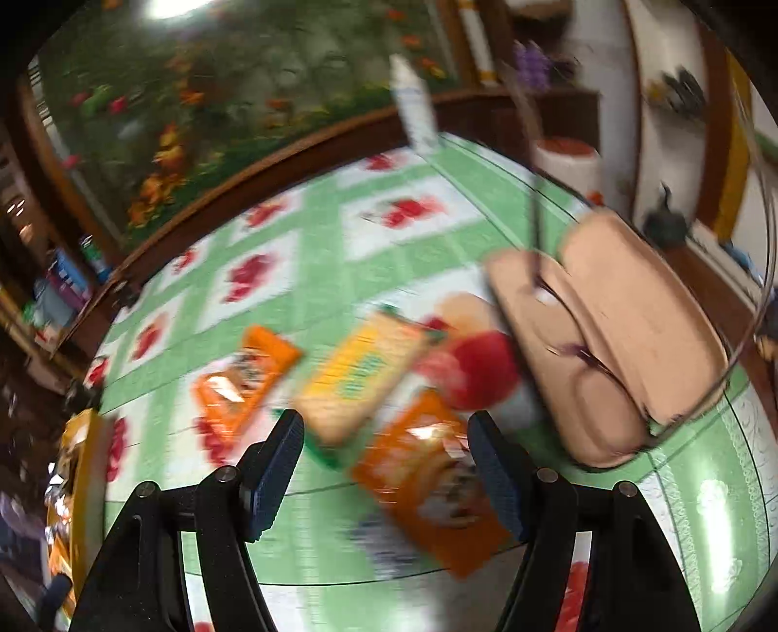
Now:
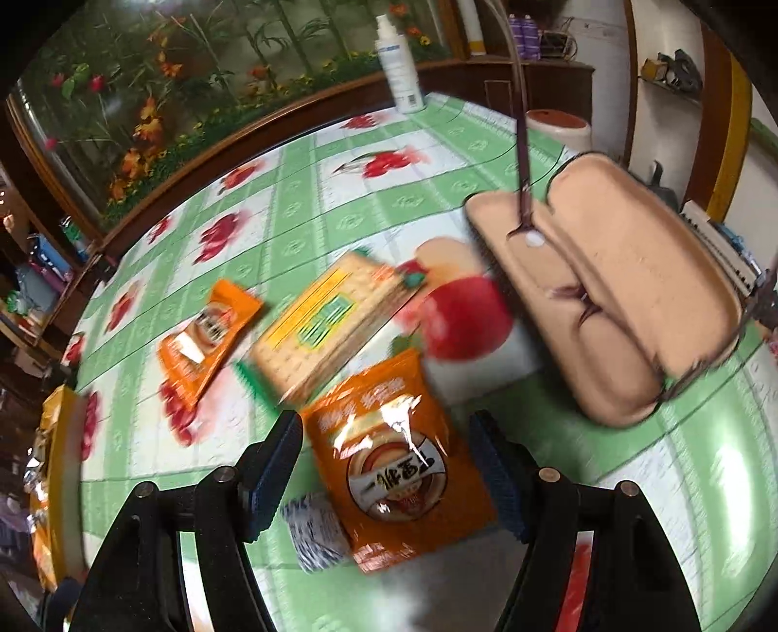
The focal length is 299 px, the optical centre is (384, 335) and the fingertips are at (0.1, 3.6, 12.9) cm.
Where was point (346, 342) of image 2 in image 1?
[381, 395]
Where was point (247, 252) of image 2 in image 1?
[278, 297]
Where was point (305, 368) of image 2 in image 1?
[347, 418]
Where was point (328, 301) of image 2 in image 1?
[364, 356]
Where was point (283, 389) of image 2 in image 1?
[327, 436]
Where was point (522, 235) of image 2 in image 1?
[534, 293]
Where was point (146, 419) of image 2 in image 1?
[180, 450]
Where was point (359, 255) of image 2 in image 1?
[389, 313]
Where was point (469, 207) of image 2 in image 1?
[486, 265]
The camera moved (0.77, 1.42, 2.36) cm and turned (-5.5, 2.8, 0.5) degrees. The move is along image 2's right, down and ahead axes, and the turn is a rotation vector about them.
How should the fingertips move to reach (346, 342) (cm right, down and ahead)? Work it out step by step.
Same point in image 1: (381, 395)
Lens distortion: small
Corrected for the turn = (381, 395) rotated by (5.5, -2.8, -0.5) degrees = (367, 366)
Shift in y = 366 - 342 = 24 px
Pixels from centre = 366 - 335 = 31 px
Depth = (focal length * move down - pixels from centre * move ahead) / shift = (299 * 1.42 - 31 * 2.36) / 24 = (424.58 - 73.16) / 24 = 351.42 / 24 = 14.6 cm
Right of the camera = (x - centre x) * depth / focal length = (346 - 384) * 14.6 / 299 = -1.9 cm
Down from the camera = (y - centre y) * depth / focal length = (342 - 335) * 14.6 / 299 = 0.3 cm
Offset = (right, down, depth) - fingertips = (-1.9, 0.3, 14.6) - (0.1, 3.6, 12.9) = (-2.0, -3.3, 1.7) cm
Between the fingers? no
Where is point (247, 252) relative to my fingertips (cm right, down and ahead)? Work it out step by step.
Same point in image 1: (278, 297)
Lens distortion: too large to triangulate
Estimated depth ~ 25.3 cm
Right of the camera ~ -12.9 cm
Down from the camera ~ -7.8 cm
Offset = (right, down, depth) - fingertips = (-12.9, -7.8, 25.3) - (0.1, 3.6, 12.9) = (-13.0, -11.4, 12.4) cm
Between the fingers? no
